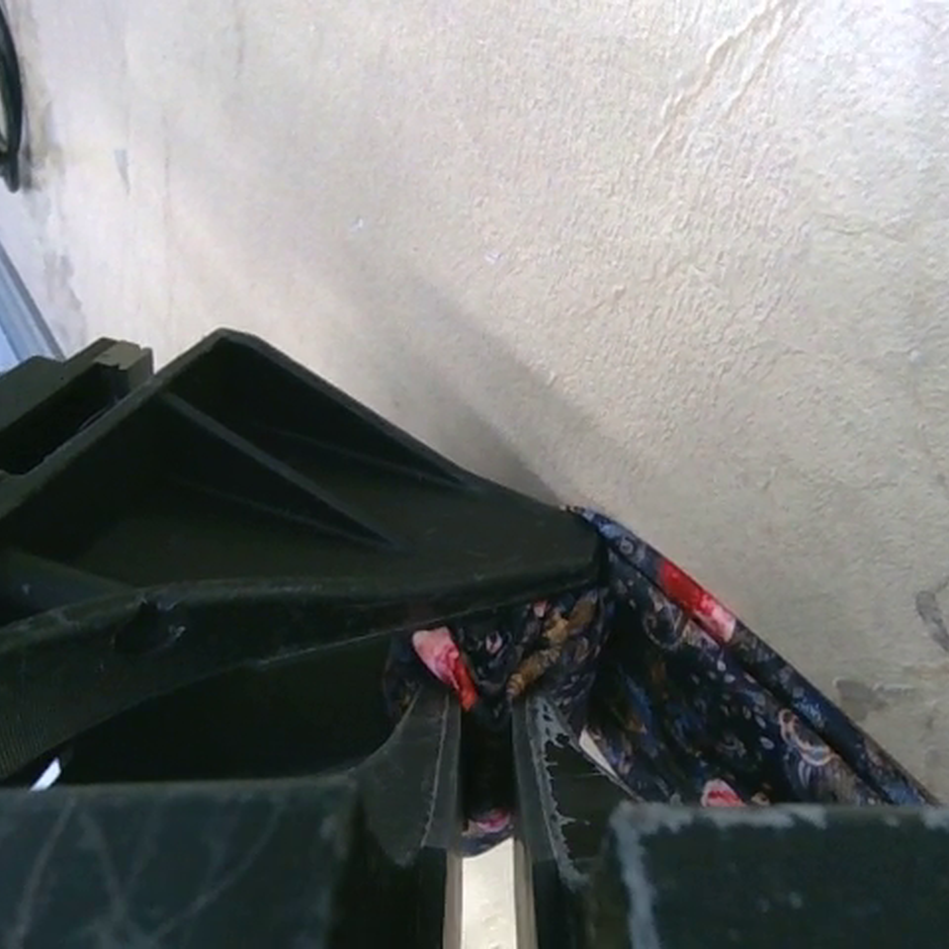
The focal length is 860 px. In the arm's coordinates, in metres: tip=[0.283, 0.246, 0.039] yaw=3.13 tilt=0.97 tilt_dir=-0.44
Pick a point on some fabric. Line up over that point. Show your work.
Fabric: pixel (714, 730)
Where the gripper would land: (586, 653)
Error right in the image ≈ 0.028 m
Error up in the image ≈ -0.002 m
Image right, in the arm's axes = (cos(yaw), sin(yaw)) = (cos(3.13), sin(3.13)) = (-1.000, 0.012)
Image up, in the arm's axes = (-sin(yaw), cos(yaw)) = (-0.012, -1.000)
Move = error right × image right + error up × image up = 0.028 × (-1.000, 0.012) + (-0.002) × (-0.012, -1.000) = (-0.028, 0.002) m
Target = tip + move = (0.283, 0.246) + (-0.028, 0.002) = (0.255, 0.248) m
Length of the move = √((-0.028)² + 0.002²) = 0.028 m
Lined up already (within 0.02 m)? 0.028 ≥ 0.02, so no
